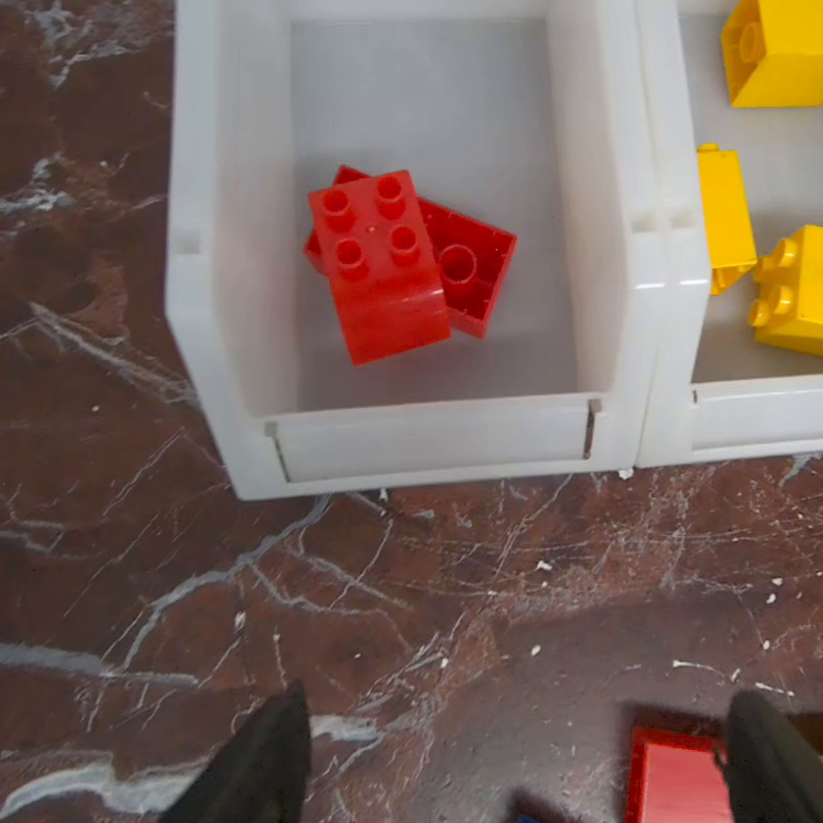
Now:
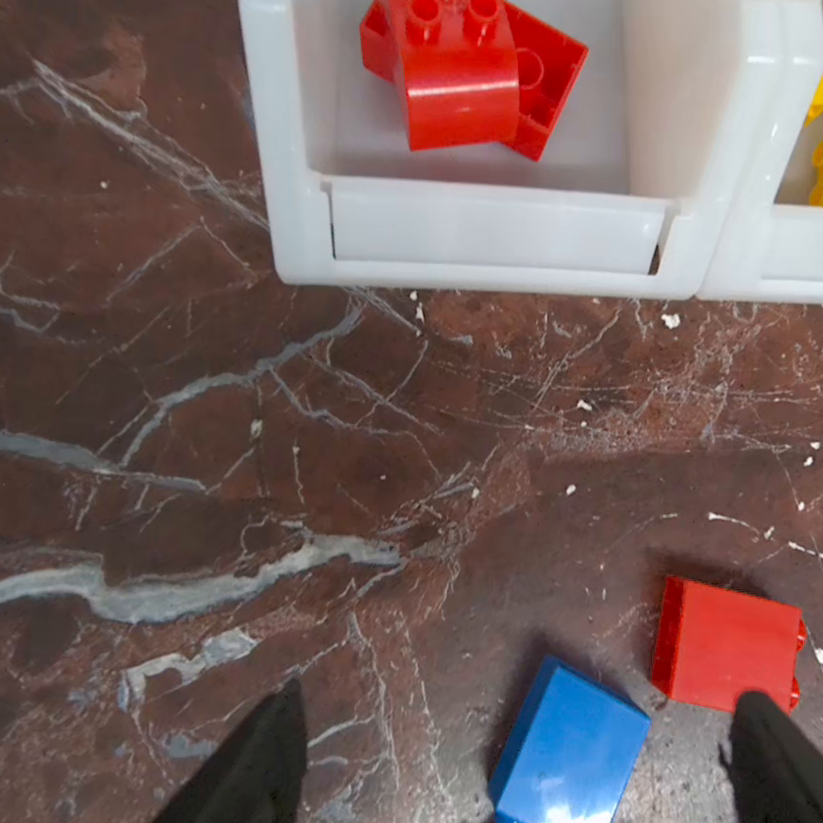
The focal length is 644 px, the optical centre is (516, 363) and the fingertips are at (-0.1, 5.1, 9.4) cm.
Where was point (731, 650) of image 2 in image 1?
[692, 808]
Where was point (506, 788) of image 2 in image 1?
out of view
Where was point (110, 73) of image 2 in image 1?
[96, 304]
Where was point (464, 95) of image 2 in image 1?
[396, 312]
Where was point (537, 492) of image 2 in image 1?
[503, 656]
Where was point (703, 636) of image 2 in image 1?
[665, 795]
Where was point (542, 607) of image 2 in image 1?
[514, 769]
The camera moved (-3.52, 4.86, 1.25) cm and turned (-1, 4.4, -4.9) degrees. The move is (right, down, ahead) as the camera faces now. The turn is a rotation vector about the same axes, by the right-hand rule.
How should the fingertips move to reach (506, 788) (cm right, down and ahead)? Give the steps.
Same point in image 1: out of view, so can't triangulate
Depth by eye ≈ 17.5 cm
Right of the camera ≈ -0.3 cm
Down from the camera ≈ 10.8 cm
From the fingertips = (right, down, depth) − fingertips = (-0.3, 10.8, 17.5) − (-0.1, 5.1, 9.4) = (-0.2, 5.7, 8.1) cm
If I closed now, would that point be between the fingertips? no
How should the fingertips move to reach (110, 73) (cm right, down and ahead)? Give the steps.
Same point in image 1: (96, 304)
Lens distortion: small, but non-square pixels can throw off triangulation
Depth by eye ≈ 20.2 cm
Right of the camera ≈ -12.8 cm
Down from the camera ≈ -8.5 cm
From the fingertips = (right, down, depth) − fingertips = (-12.8, -8.5, 20.2) − (-0.1, 5.1, 9.4) = (-12.7, -13.6, 10.8) cm
If I closed now, would that point be between the fingertips? no
